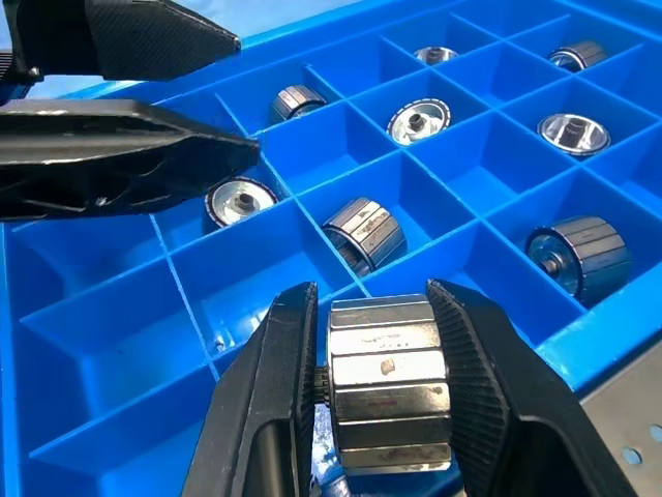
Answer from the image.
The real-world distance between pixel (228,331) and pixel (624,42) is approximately 28.0 centimeters.
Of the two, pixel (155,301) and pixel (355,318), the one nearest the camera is pixel (355,318).
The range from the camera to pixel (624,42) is 24.4 centimeters.
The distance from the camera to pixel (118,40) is 13.5 centimeters.
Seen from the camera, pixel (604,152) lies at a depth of 18.1 centimeters.
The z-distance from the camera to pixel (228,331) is 17.6 centimeters.
